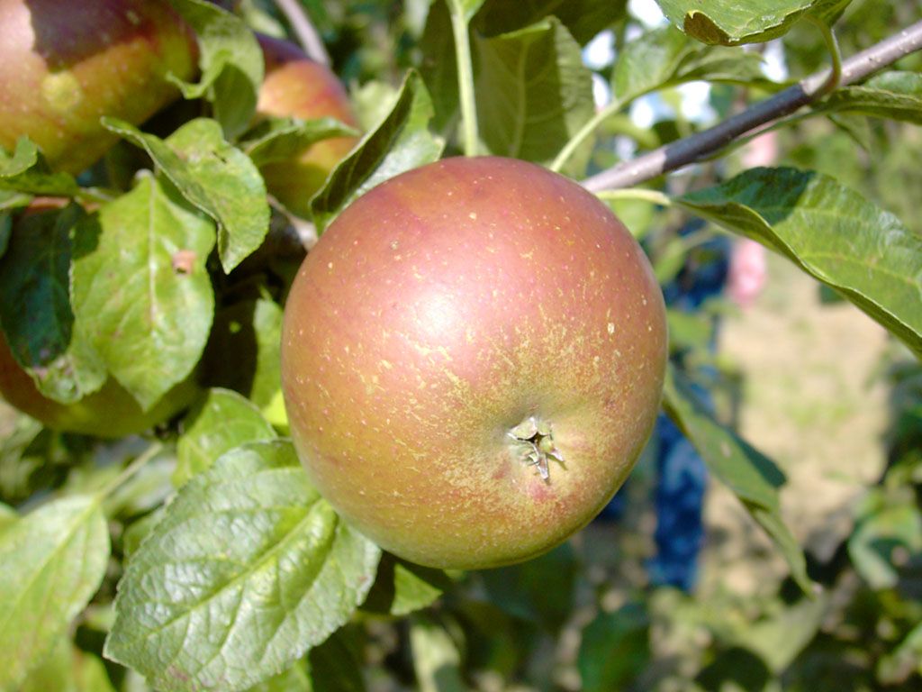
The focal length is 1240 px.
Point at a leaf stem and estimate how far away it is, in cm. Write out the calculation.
Pixel: (465, 77)
Opposite edges: (457, 2), (472, 155)
Size in the image = √((472 − 457)² + (155 − 2)²) = 154 px
Physical size ≈ 3.3 cm
Depth = focal length × physical size ÷ size in the image = 1240 × 3.3 ÷ 154 = 26.6 cm
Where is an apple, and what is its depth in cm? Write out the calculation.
Pixel: (472, 361)
Opposite edges: (422, 564), (522, 162)
Size in the image = √((522 − 422)² + (564 − 162)²) = 414 px
Physical size ≈ 7.8 cm
Depth = focal length × physical size ÷ size in the image = 1240 × 7.8 ÷ 414 = 23.4 cm
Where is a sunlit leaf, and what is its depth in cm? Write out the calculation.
Pixel: (146, 288)
Opposite edges: (140, 179), (149, 406)
Size in the image = √((149 − 140)² + (406 − 179)²) = 227 px
Physical size ≈ 4.6 cm
Depth = focal length × physical size ÷ size in the image = 1240 × 4.6 ÷ 227 = 25.1 cm
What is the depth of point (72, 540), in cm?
27.6
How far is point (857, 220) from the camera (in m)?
0.251
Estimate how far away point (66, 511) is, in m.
0.281
